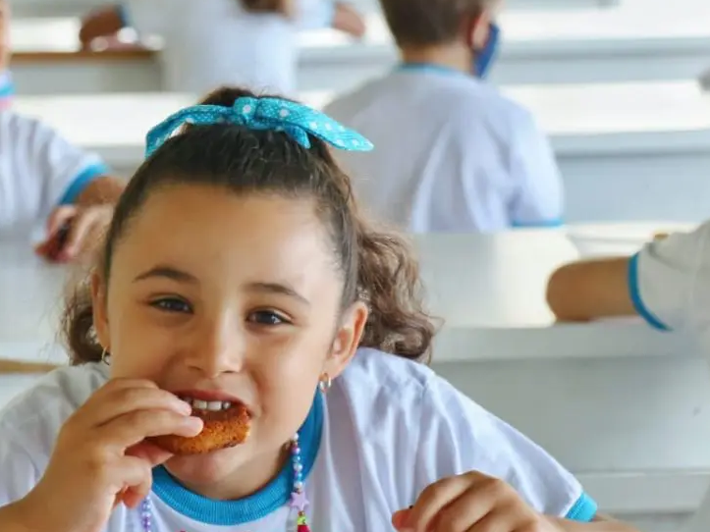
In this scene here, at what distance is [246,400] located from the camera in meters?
1.22

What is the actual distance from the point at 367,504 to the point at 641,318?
76 centimetres

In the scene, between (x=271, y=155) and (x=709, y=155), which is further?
(x=709, y=155)

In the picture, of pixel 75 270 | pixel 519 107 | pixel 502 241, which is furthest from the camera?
pixel 519 107

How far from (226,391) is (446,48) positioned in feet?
7.06

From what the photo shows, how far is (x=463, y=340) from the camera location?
1978 mm

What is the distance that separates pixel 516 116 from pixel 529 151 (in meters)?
0.07

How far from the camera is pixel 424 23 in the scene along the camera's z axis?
3.26 m

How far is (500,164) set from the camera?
312cm

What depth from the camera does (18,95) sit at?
537 centimetres

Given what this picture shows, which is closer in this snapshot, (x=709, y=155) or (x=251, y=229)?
(x=251, y=229)

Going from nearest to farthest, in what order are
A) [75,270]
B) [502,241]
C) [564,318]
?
[75,270], [564,318], [502,241]

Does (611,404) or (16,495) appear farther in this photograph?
(611,404)

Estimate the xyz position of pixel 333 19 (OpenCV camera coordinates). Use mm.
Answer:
(-71, -811, 5726)

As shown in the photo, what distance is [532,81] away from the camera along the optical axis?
221 inches

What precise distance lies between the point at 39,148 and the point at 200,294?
175 centimetres

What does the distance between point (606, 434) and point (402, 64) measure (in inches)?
51.9

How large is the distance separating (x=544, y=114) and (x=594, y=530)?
2.92 m

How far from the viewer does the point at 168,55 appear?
511cm

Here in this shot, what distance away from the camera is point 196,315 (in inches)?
47.3

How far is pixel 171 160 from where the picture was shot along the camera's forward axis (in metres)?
1.30

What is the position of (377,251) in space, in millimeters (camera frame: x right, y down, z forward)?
(19, -12, 1510)

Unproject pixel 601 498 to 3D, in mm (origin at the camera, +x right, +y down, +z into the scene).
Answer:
(303, 286, 2151)
